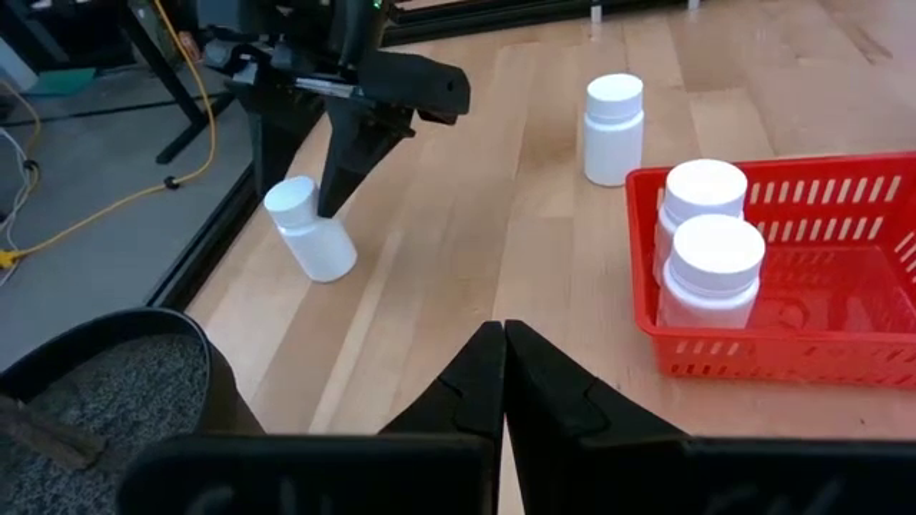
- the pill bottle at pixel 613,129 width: 3.9 cm
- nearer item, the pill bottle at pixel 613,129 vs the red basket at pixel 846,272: the red basket
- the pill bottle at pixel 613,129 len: 7.5 cm
